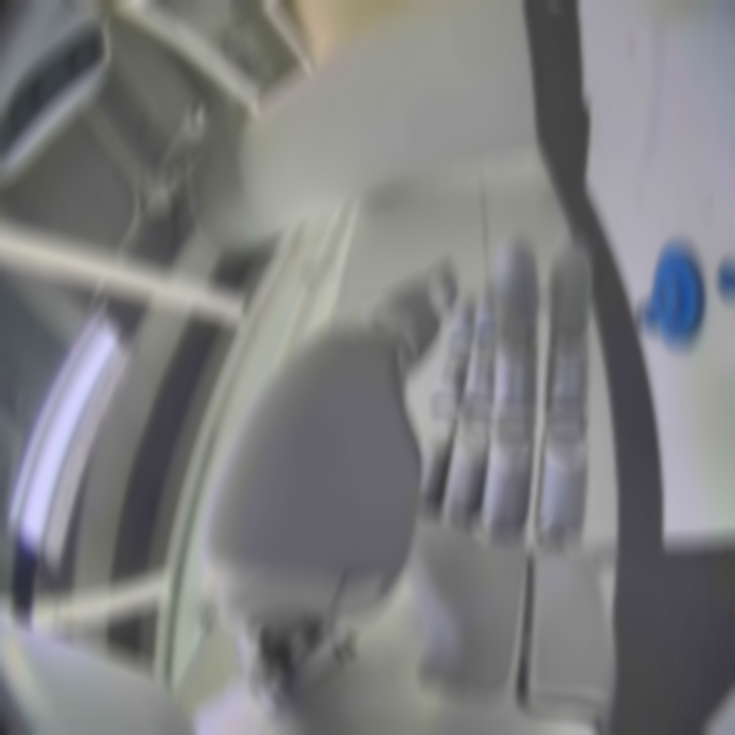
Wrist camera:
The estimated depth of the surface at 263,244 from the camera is 1.8m.
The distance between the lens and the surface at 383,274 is 1.5m.
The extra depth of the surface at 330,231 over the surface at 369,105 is 1.4m.
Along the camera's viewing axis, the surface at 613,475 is 0.6m out.
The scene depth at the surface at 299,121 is 1.0m.
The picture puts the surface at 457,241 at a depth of 1.3m.
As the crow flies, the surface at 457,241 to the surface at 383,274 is 0.5m.
